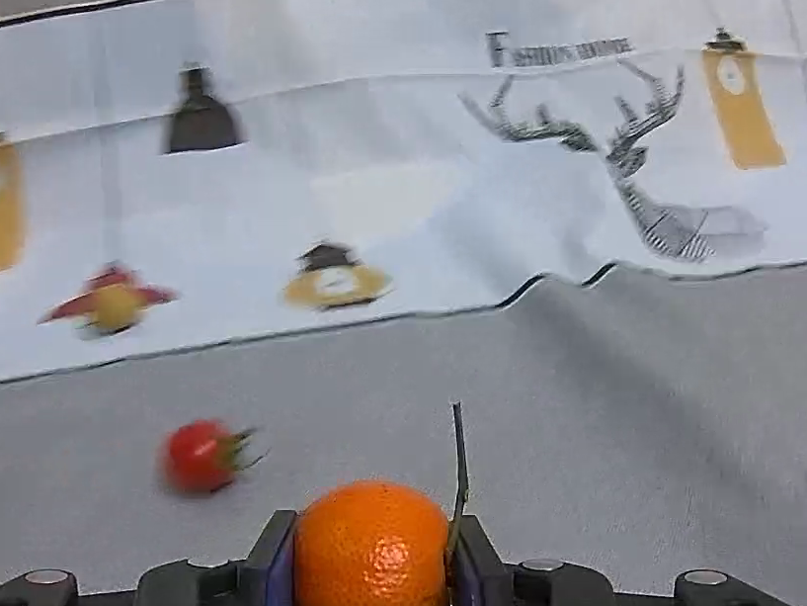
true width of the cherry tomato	35mm
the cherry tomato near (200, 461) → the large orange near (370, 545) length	183mm
